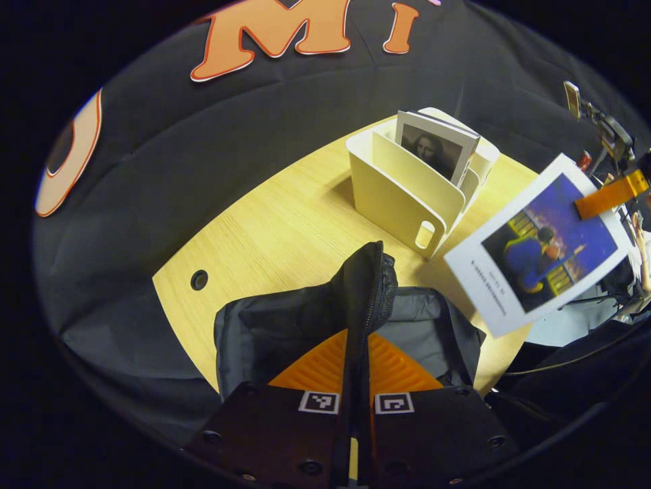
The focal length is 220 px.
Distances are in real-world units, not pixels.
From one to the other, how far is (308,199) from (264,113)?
0.271m

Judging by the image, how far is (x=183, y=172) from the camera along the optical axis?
372mm

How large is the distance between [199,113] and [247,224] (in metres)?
0.330

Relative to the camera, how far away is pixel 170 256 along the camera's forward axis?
50.8 centimetres

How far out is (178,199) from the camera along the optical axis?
1.354ft

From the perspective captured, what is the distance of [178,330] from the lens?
399mm

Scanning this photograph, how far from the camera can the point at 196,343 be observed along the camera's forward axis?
37.6cm

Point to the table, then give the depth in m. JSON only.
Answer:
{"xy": [275, 224], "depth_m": 0.512}

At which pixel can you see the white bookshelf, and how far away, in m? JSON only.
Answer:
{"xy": [407, 193], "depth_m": 0.317}

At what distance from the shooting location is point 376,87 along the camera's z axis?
1.695 ft

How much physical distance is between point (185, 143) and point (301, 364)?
1.511 ft

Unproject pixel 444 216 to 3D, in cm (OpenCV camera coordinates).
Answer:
(24.1, -6.5, 39.1)

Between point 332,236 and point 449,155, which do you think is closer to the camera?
point 449,155

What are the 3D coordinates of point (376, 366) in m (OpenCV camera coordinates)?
(0.023, 0.070, 0.091)

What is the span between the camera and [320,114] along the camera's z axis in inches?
19.74

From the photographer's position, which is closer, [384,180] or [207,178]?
[384,180]

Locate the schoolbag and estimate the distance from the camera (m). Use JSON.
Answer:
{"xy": [302, 319], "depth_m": 0.318}

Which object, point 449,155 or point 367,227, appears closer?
point 449,155

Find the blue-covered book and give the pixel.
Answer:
[540,252]

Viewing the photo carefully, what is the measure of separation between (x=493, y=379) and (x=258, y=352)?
42.8 centimetres

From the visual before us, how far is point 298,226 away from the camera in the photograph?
19.63 inches
